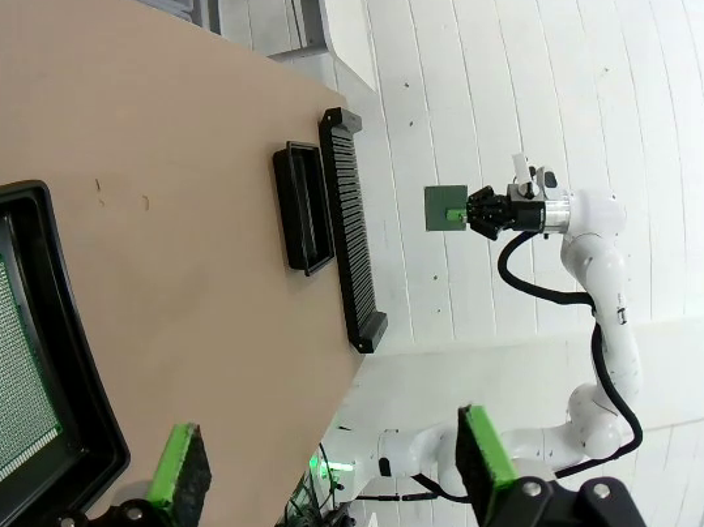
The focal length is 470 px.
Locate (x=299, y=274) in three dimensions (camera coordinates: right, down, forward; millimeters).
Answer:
(-77, 16, 699)

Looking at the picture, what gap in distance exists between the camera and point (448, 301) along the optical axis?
206.8cm

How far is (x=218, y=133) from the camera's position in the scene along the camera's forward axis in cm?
49.0

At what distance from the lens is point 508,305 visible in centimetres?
201.4

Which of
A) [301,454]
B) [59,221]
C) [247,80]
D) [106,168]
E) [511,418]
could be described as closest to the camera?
[59,221]

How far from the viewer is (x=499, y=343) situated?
2050mm

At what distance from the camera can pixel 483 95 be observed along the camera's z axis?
187.0 centimetres

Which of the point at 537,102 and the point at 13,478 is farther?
the point at 537,102

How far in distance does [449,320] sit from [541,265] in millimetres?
477

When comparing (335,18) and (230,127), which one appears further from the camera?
(335,18)

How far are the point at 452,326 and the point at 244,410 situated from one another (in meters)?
1.70

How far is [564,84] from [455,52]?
491 mm

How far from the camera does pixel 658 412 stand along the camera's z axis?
6.228 feet

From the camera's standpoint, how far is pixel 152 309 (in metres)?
0.36

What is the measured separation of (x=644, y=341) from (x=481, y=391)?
81.2 cm

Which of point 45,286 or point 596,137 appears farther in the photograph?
point 596,137

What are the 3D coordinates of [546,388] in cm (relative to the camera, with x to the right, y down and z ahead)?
(90.1, 57.0, 201.1)

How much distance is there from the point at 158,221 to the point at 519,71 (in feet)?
6.10

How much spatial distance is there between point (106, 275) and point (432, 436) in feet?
3.00

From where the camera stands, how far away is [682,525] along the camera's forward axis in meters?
2.03

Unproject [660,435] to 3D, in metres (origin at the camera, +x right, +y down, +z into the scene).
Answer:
(1.591, 0.867, 1.958)

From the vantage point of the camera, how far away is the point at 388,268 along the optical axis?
82.75 inches

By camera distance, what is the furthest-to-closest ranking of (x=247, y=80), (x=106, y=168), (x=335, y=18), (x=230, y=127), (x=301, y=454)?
(x=335, y=18) > (x=301, y=454) > (x=247, y=80) > (x=230, y=127) > (x=106, y=168)
